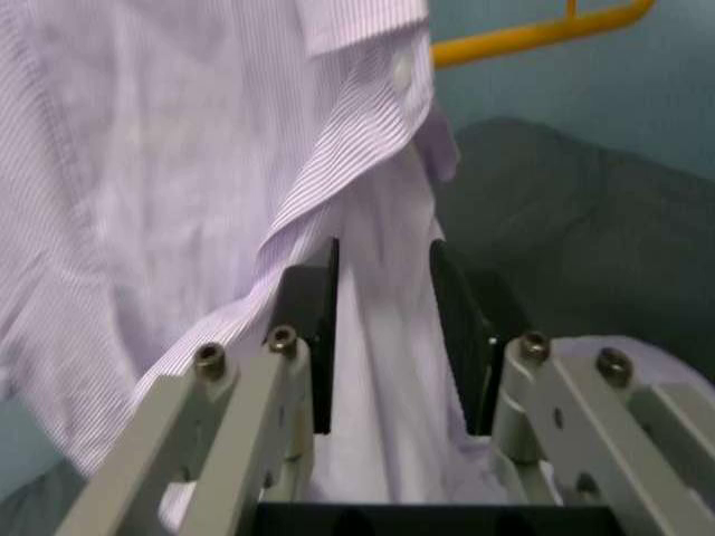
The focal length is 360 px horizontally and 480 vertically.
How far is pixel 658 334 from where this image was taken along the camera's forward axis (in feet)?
1.220

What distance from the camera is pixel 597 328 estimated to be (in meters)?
0.401

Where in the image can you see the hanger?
(537,34)
